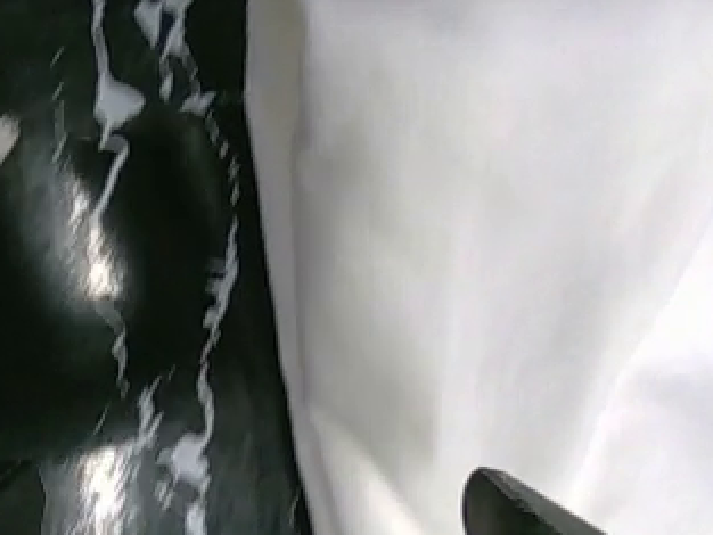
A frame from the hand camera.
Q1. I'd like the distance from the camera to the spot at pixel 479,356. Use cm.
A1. 16.0

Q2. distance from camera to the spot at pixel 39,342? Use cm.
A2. 15.8

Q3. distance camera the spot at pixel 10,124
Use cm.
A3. 14.9

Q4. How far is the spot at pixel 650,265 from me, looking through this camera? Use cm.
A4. 17.1

